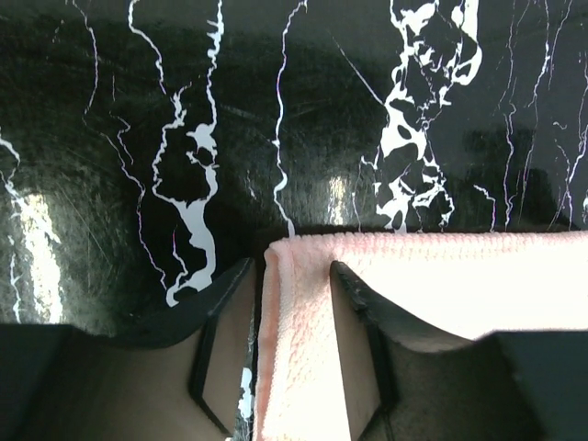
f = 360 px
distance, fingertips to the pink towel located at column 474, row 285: 4.1 in.
